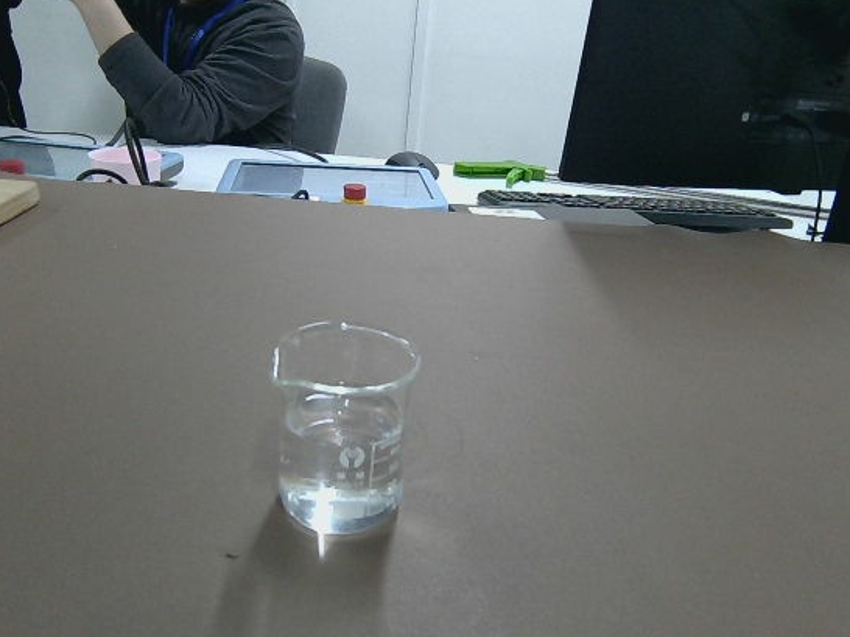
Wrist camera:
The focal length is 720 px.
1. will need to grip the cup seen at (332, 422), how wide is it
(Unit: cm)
3.9
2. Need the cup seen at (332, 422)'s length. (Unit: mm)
75
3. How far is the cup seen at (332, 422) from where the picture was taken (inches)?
9.1
